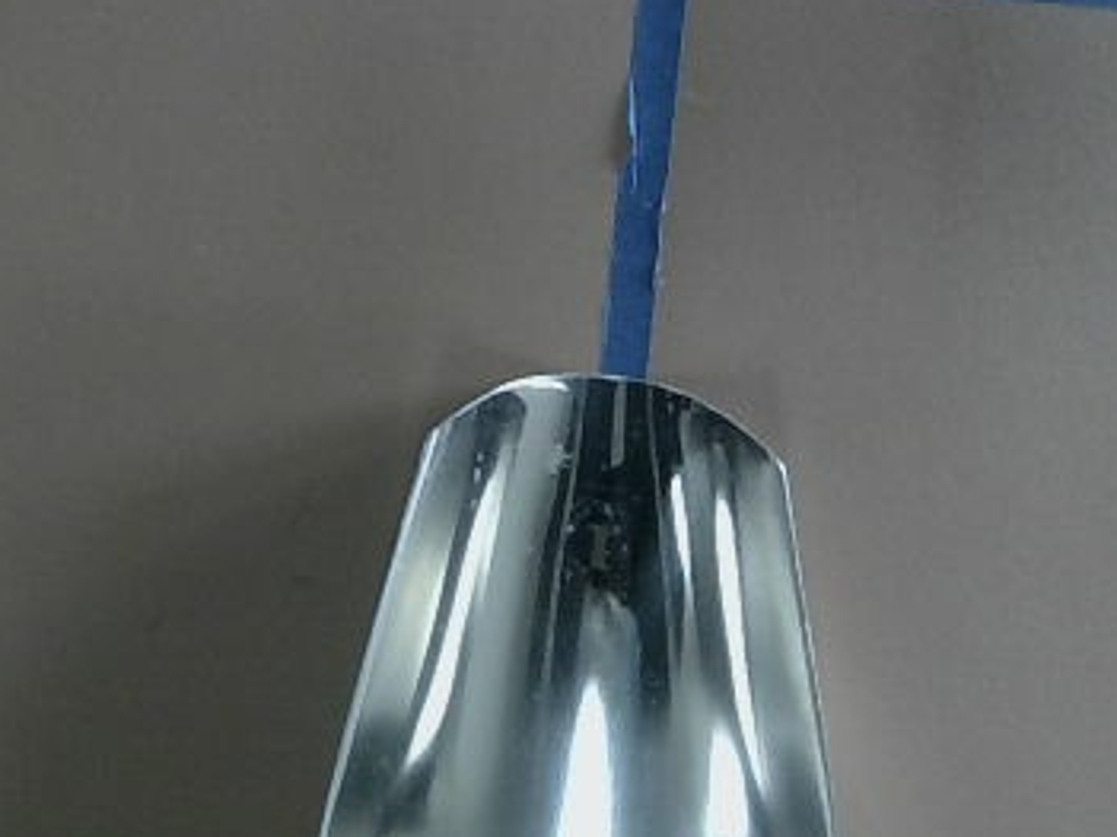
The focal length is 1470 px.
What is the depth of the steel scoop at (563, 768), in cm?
28.5
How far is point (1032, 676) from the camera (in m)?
0.313
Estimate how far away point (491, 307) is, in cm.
30.8
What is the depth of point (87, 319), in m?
0.308
